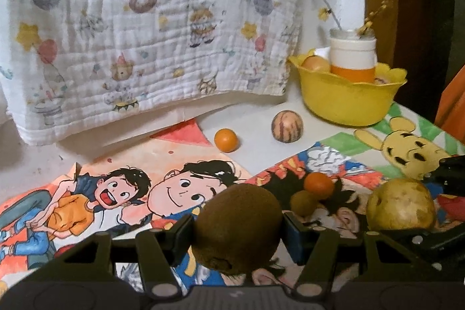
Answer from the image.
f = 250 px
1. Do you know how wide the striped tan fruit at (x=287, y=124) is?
48 millimeters
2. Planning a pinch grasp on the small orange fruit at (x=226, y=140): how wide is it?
32 millimeters
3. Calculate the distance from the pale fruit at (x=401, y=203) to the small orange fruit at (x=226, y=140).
249 millimeters
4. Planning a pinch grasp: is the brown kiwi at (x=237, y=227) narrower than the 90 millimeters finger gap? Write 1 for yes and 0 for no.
1
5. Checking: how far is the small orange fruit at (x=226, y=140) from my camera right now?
344 millimeters
